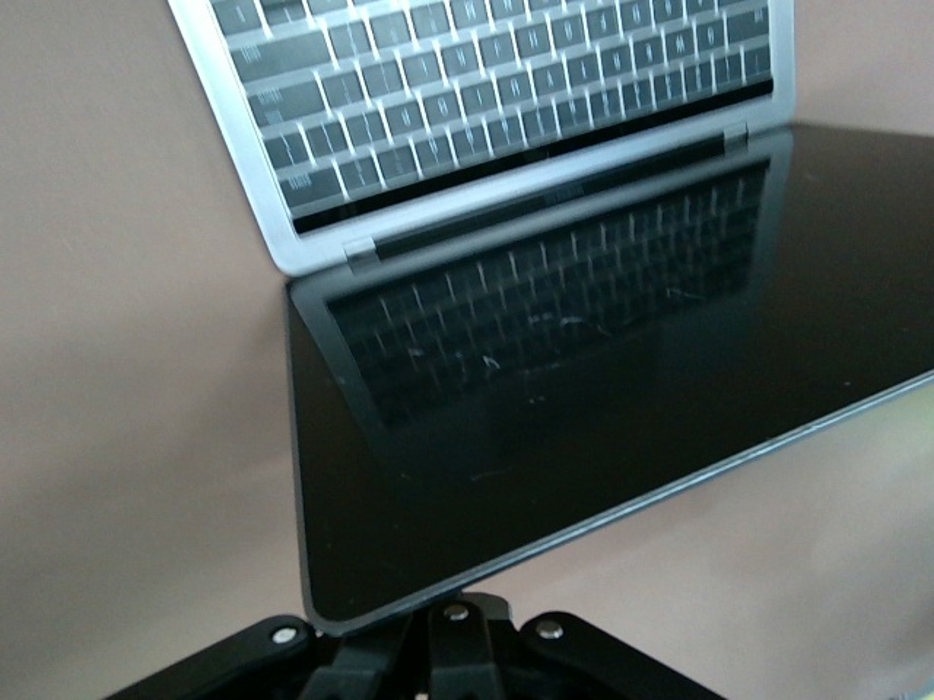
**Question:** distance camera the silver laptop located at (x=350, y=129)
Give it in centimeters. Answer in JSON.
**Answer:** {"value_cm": 26.2}

